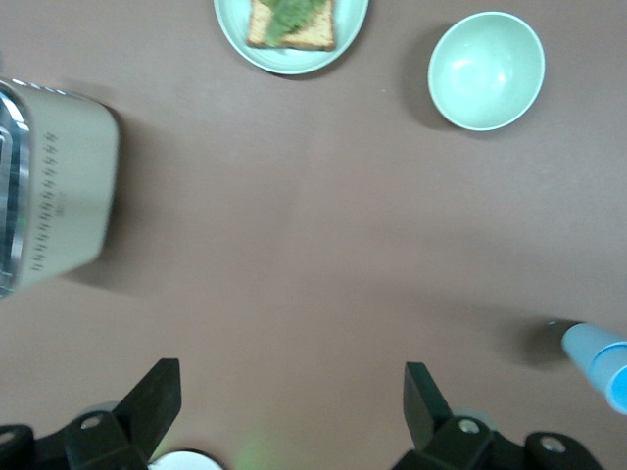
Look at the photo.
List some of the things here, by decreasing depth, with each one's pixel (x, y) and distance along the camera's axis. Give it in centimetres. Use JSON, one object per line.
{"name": "mint green plate", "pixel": [233, 16], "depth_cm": 49.6}
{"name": "bread slice", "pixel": [318, 34], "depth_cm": 48.7}
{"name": "blue cup", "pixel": [600, 353], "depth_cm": 48.4}
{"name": "mint green bowl", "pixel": [487, 70], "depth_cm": 48.2}

